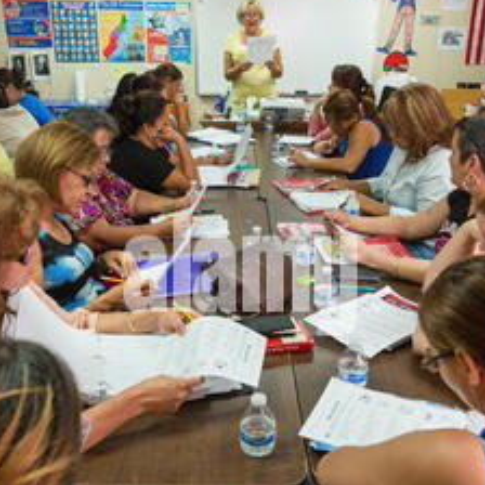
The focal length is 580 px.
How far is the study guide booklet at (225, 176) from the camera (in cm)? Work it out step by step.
Edge pixels: (199, 176), (260, 177)
Real size ≈ 37.4 cm
Apparent size = √((260 − 199)² + (177 − 176)²) = 61 px
Distance from the camera = focal length × real size / apparent size = 580 × 37.4 / 61 = 355.6 cm
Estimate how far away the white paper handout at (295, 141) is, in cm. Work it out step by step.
Edge pixels: (278, 140), (313, 142)
Real size ≈ 27.8 cm
Apparent size = √((313 − 278)² + (142 − 140)²) = 35 px
Distance from the camera = focal length × real size / apparent size = 580 × 27.8 / 35 = 460.7 cm
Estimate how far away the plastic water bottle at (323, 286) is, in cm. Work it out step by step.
Edge pixels: (320, 263), (320, 308)
Real size ≈ 15.8 cm
Apparent size = 308 − 263 = 45 px
Distance from the camera = focal length × real size / apparent size = 580 × 15.8 / 45 = 203.6 cm
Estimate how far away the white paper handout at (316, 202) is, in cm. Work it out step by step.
Edge pixels: (289, 197), (349, 199)
Real size ≈ 32.2 cm
Apparent size = √((349 − 289)² + (199 − 197)²) = 60 px
Distance from the camera = focal length × real size / apparent size = 580 × 32.2 / 60 = 311.3 cm
